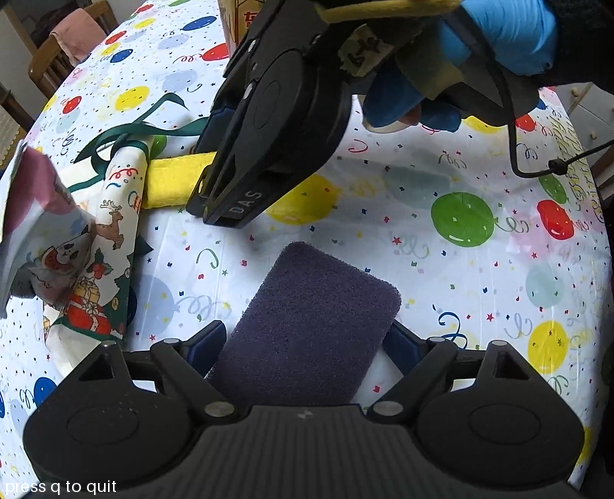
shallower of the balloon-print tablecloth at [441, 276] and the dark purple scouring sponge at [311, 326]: The dark purple scouring sponge
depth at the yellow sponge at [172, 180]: 18.5 cm
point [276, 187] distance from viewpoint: 9.5 cm
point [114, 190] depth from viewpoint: 15.3 cm
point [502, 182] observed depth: 19.6 cm
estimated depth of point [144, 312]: 17.6 cm
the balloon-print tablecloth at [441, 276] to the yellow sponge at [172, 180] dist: 19.6 cm
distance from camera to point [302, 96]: 6.9 cm
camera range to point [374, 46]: 6.4 cm
